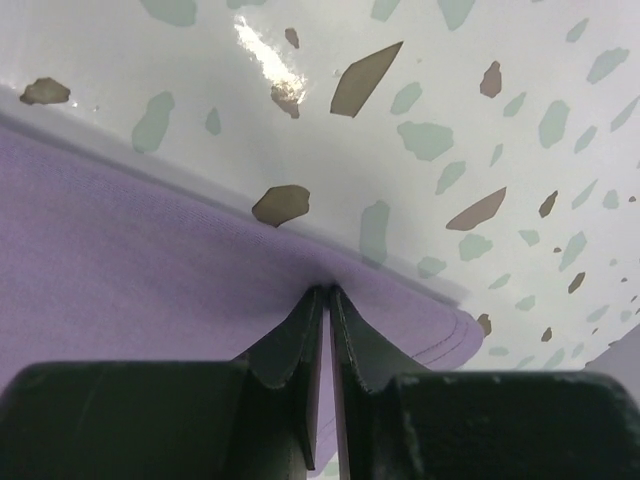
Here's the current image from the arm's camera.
Tell me the distance from the camera to the spot at (x=215, y=88). Report lengths in cm.
10.3 centimeters
Tell me which of the spot at (x=300, y=207) and the spot at (x=19, y=53) sits nearer to the lens.
the spot at (x=19, y=53)
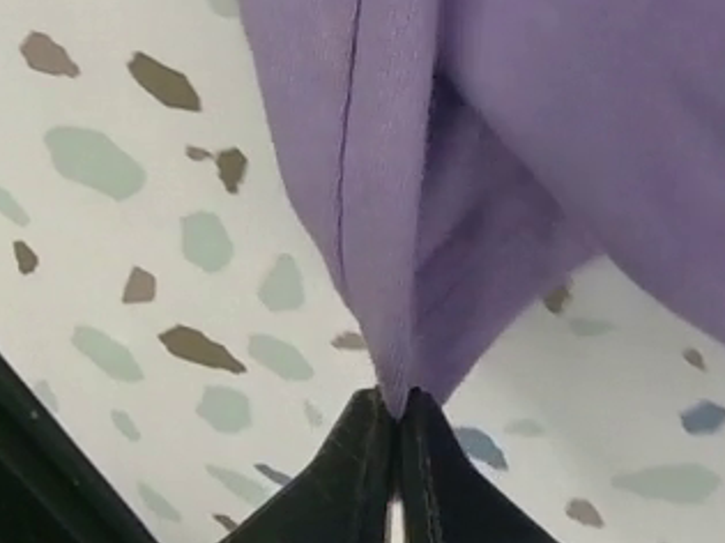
Tell me the distance from the camera to the spot at (x=141, y=346). Report lengths in cm.
21.2 centimeters
Tell me which of the spot at (x=714, y=334) and the spot at (x=40, y=447) sits nearer to the lens.
the spot at (x=714, y=334)
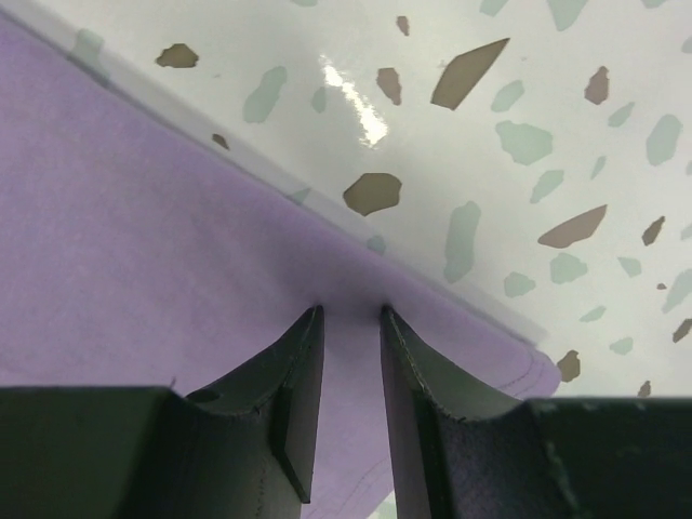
Tell me the distance from the camera to the spot at (x=143, y=110). Report lengths in cm.
11.4 centimeters
Tell me which of the spot at (x=631, y=315) and the spot at (x=136, y=194) sits nearer to the lens.
the spot at (x=136, y=194)
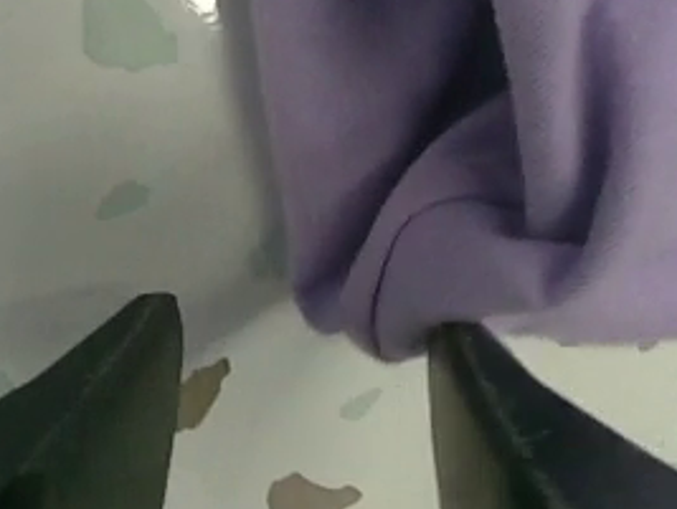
Tell me the distance from the camera to the spot at (x=150, y=31). Report lengths in cm.
14.1 centimeters
Tell me which of the spot at (x=267, y=500) and the spot at (x=247, y=120) sits nearer to the lens.
the spot at (x=247, y=120)
